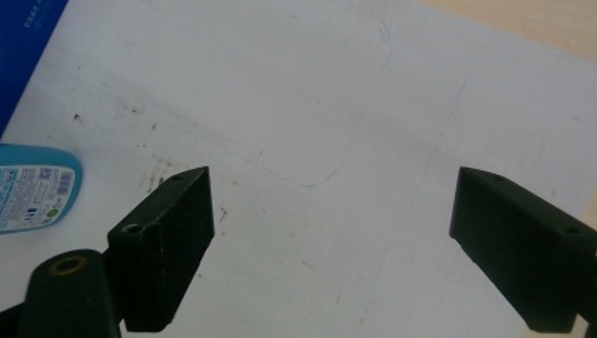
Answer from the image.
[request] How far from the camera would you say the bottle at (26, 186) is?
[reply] 30.7 centimetres
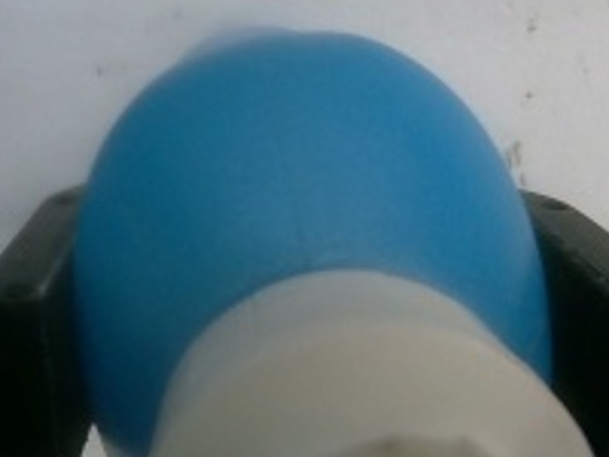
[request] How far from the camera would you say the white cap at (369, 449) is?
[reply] 5.3 centimetres
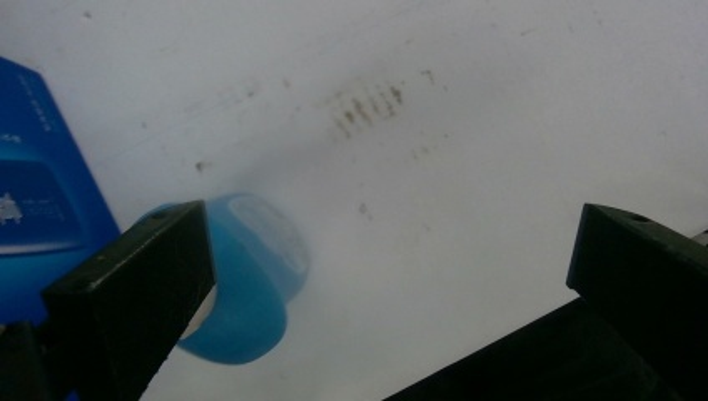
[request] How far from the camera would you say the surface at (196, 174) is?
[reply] 31.1 centimetres
